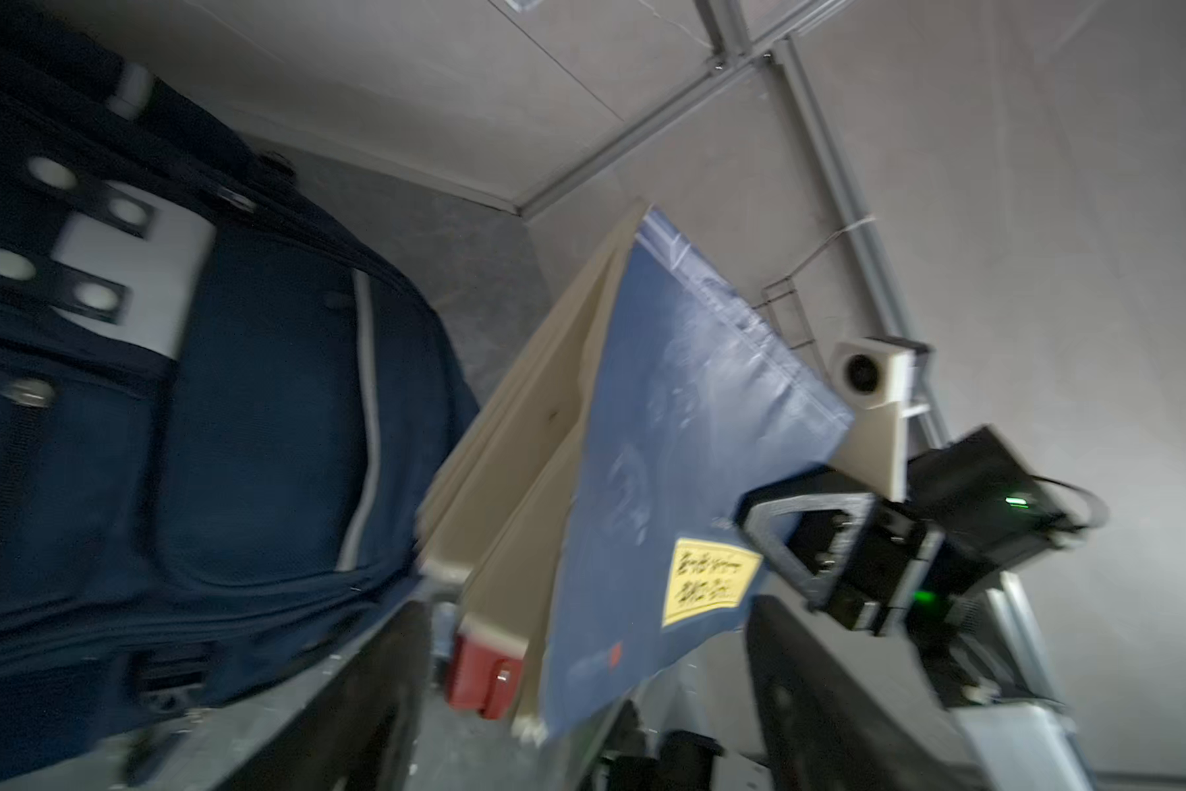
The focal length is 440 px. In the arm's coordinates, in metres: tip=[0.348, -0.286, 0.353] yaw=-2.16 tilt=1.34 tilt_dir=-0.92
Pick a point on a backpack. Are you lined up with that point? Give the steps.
Backpack: at (219, 407)
Where the gripper would land, going straight down: (126, 721)
Error right in the image ≈ -0.044 m, after correcting for the viewing angle (in raw pixels, the point is right of the landing spot)
Error up in the image ≈ 0.140 m
Image right, in the arm's axes = (cos(yaw), sin(yaw)) = (cos(-2.16), sin(-2.16)) = (-0.556, -0.831)
Image up, in the arm's axes = (-sin(yaw), cos(yaw)) = (0.831, -0.556)
Move = error right * image right + error up * image up = -0.044 * (-0.556, -0.831) + 0.140 * (0.831, -0.556) = (0.141, -0.041) m
New position = tip + move = (0.348, -0.286) + (0.141, -0.041) = (0.489, -0.327) m
Distance to move = sqrt(0.141^2 + (-0.041)^2) = 0.147 m
Lined up (within 0.02 m)? 0.147 >= 0.02, so no
